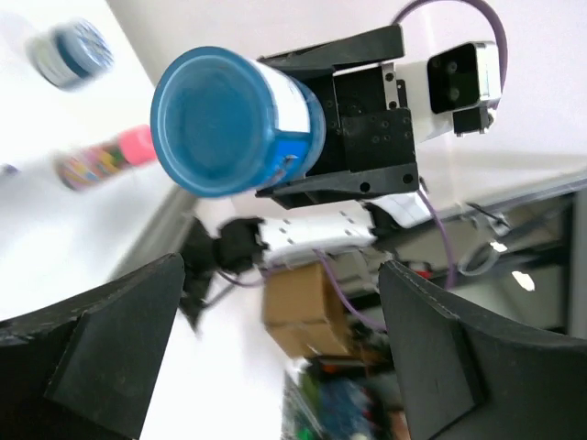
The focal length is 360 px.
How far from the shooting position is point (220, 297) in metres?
0.702

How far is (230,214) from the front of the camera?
89.8cm

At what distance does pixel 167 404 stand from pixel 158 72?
63.7cm

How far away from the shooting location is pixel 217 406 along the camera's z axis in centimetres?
60.1

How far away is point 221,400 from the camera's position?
61.9 cm

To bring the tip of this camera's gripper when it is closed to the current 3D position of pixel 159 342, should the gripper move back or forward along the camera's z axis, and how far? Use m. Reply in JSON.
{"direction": "back", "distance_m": 0.024}

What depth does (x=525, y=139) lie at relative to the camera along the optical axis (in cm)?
80.2

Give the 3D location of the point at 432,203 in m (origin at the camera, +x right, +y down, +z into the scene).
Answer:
(0.344, -0.050, 0.890)

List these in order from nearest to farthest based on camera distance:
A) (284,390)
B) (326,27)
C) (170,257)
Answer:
(170,257), (326,27), (284,390)

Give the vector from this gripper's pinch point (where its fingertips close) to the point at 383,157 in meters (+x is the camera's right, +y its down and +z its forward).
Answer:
(0.072, -0.065, 0.114)

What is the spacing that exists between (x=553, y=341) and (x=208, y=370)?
0.626 meters

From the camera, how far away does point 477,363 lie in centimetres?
6.8

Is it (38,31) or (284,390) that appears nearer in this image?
(38,31)

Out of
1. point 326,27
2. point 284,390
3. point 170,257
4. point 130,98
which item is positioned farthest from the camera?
point 284,390

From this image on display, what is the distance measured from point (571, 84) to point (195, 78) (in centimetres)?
88.7

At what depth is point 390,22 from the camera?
69.3cm

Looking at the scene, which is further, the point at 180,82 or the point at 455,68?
the point at 455,68

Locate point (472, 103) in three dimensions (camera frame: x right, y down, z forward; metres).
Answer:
(0.122, -0.082, 0.243)

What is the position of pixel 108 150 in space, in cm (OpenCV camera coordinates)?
(-21.4, -8.4, 41.5)

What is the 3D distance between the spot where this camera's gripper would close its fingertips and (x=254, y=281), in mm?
786

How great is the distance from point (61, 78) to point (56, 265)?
0.246 metres

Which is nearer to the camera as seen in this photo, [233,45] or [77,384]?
[77,384]

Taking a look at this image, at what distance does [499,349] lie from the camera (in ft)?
0.198

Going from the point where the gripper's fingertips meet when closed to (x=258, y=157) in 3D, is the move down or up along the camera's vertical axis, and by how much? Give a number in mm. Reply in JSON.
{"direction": "up", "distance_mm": 43}

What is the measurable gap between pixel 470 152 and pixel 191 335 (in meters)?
0.712

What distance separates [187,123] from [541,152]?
2.996 feet

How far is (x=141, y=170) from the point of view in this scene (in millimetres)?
599
